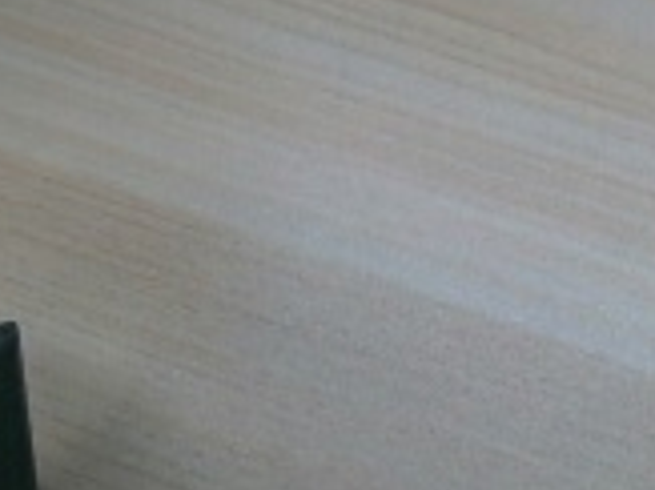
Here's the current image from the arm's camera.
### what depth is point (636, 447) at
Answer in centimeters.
~10.3cm.

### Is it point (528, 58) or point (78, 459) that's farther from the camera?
Point (528, 58).

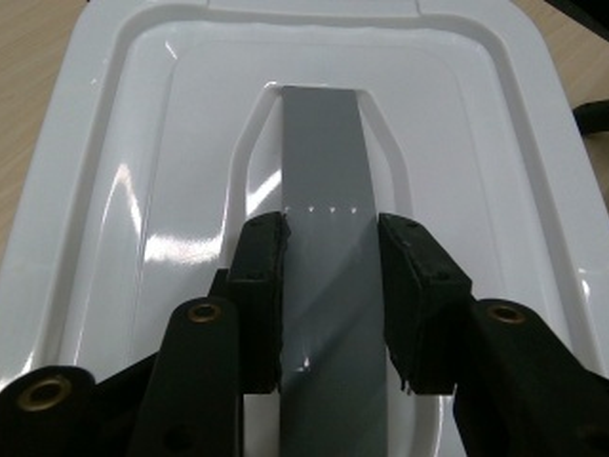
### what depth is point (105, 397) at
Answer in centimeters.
~6.2cm.

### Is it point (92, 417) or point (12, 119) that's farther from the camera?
Point (12, 119).

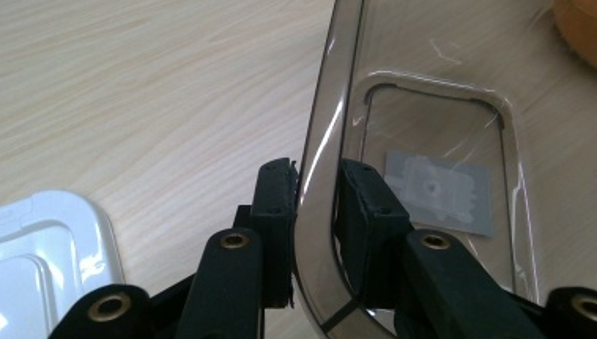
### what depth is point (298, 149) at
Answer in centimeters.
~24.7cm.

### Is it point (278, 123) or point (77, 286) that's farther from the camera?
Point (278, 123).

